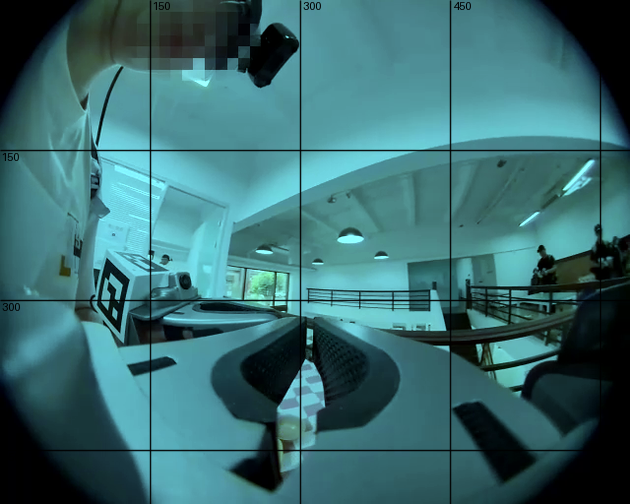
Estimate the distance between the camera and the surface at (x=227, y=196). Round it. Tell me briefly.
Estimated at 7 ft.
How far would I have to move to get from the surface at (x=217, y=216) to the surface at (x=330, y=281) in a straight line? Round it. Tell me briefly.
My estimate is 21 ft.
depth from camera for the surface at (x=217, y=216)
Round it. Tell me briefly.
About 7 ft from the camera.
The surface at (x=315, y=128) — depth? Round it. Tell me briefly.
Roughly 5 ft from the viewpoint.
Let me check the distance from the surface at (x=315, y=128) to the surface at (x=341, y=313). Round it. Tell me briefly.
Roughly 24 ft.
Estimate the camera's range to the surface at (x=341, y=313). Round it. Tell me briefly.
The surface at (x=341, y=313) sits about 23 ft away.
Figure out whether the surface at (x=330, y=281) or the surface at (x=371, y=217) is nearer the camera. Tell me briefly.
The surface at (x=371, y=217) is nearer the lens.
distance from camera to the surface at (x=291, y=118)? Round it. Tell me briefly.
It's roughly 6 ft from the lens.
